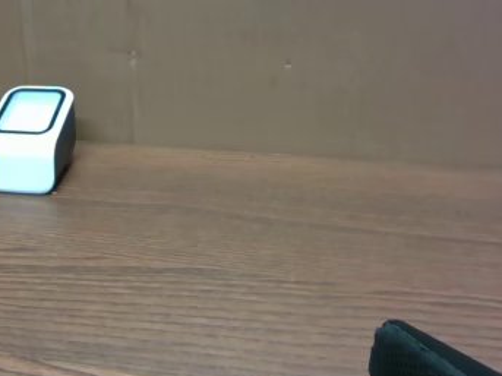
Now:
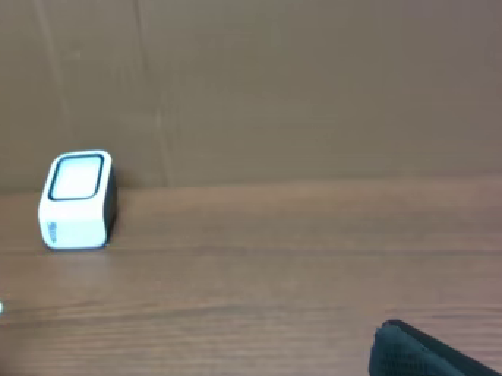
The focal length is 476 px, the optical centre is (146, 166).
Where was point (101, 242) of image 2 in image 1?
[48, 187]
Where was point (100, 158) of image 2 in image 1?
[60, 95]
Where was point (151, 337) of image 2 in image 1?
[90, 293]
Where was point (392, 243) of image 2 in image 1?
[385, 224]
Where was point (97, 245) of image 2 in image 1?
[42, 190]
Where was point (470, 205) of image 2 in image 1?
[471, 196]
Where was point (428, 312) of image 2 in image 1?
[427, 297]
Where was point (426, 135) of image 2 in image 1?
[429, 117]
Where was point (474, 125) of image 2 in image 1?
[483, 111]
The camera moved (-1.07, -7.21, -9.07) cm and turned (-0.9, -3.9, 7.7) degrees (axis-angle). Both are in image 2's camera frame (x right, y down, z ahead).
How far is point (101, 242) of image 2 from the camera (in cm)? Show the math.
Match in image 1: (48, 187)
Lens distortion: small
With the camera's turn undone = (48, 187) rotated by (0.9, 3.9, -7.7) degrees = (84, 190)
Disparity in y = 190 - 242 = -52 px
Pixels from centre = 190 - 166 = 24 px
Depth = (focal length * move down - pixels from centre * move ahead) / disparity = (476 * (-7.21) - 24 * (-9.07)) / (-52) = (-3431.96 - (-217.68)) / (-52) = -3214.28 / (-52) = 61.8 cm
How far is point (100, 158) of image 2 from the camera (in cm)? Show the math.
Match in image 1: (60, 95)
Lens distortion: small
With the camera's turn undone = (60, 95) rotated by (0.9, 3.9, -7.7) degrees = (84, 98)
Disparity in y = 98 - 158 = -60 px
Pixels from centre = 98 - 166 = -68 px
Depth = (focal length * move down - pixels from centre * move ahead) / disparity = (476 * (-7.21) - (-68) * (-9.07)) / (-60) = (-3431.96 - 616.76) / (-60) = -4048.72 / (-60) = 67.5 cm
